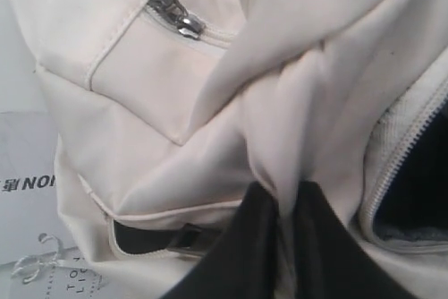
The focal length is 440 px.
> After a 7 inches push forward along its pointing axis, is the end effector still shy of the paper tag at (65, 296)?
No
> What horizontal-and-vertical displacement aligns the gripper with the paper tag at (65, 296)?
4.3 inches to the left, 4.0 inches down
